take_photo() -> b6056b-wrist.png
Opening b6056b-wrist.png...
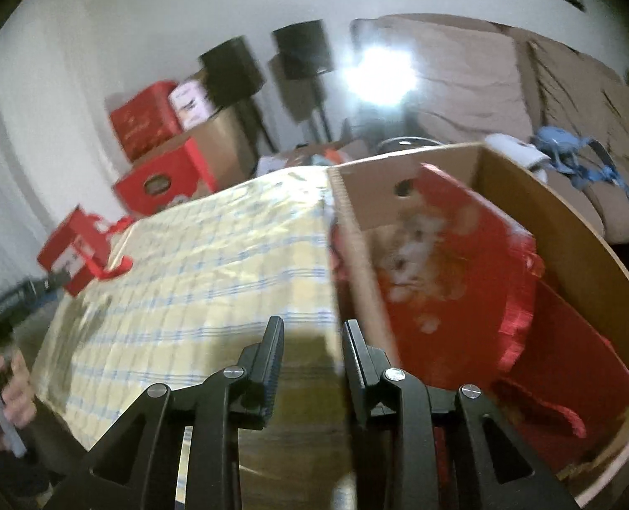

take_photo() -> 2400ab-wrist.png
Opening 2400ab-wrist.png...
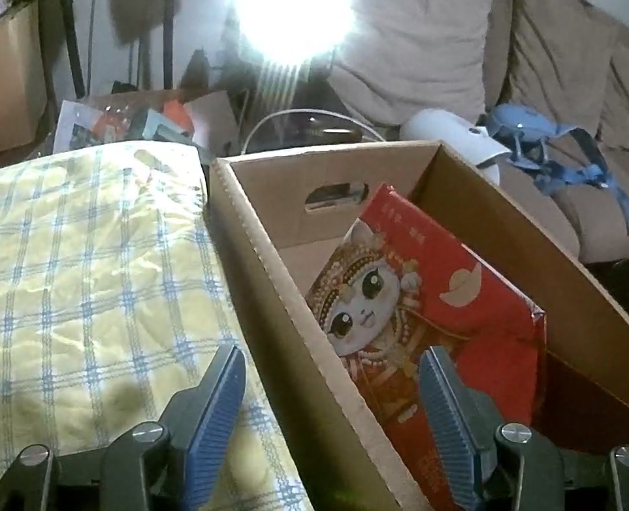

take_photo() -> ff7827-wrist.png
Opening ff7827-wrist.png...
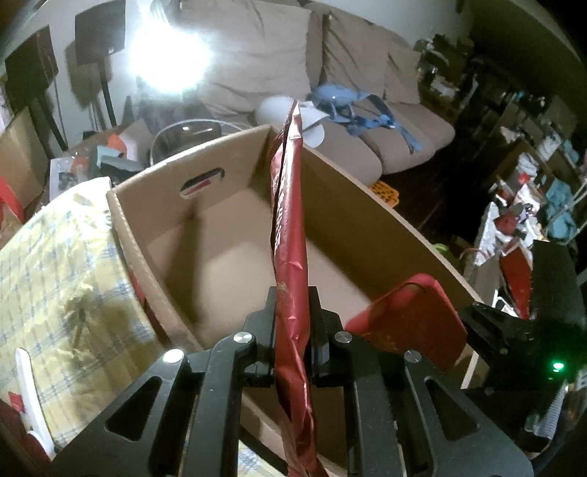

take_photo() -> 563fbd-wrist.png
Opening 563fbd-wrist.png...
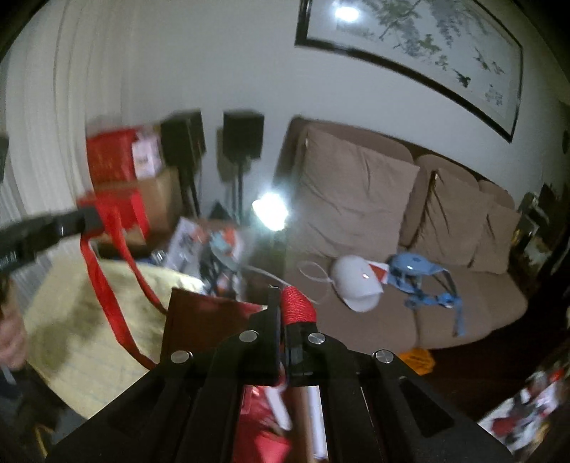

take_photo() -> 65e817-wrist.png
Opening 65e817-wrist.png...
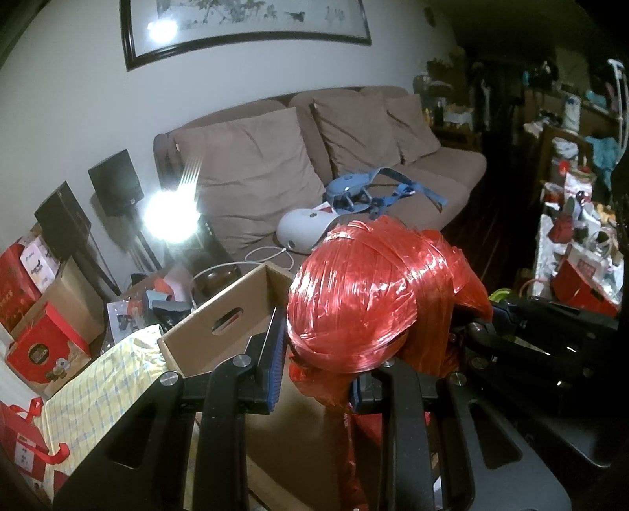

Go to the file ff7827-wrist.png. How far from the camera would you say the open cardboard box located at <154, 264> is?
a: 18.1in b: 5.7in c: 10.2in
c
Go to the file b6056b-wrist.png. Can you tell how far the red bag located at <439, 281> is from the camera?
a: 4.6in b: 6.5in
b
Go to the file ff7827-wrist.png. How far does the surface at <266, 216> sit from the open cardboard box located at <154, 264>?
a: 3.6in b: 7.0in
b
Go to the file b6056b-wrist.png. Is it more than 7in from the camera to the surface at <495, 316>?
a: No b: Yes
a
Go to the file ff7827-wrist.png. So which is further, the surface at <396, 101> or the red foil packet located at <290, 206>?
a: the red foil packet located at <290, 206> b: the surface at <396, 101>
b
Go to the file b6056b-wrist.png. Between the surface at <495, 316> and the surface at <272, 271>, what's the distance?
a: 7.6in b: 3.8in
a
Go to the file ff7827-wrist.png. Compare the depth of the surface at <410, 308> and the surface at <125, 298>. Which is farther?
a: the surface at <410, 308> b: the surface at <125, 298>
b
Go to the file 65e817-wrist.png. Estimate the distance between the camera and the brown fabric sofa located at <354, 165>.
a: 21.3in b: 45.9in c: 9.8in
b
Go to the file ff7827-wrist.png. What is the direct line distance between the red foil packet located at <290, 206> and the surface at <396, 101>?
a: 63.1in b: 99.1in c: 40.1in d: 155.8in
a
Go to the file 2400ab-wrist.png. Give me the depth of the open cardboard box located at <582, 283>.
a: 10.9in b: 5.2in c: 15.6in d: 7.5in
a
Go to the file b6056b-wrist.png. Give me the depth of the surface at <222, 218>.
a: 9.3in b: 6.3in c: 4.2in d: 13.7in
d
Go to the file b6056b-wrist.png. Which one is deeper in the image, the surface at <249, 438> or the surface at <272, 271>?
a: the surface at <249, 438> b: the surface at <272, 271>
b
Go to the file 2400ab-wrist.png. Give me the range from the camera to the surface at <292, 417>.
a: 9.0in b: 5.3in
a
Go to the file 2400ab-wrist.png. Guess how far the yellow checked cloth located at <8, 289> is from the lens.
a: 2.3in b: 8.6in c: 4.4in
b
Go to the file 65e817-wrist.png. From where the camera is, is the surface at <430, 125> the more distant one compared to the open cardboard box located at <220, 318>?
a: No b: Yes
b
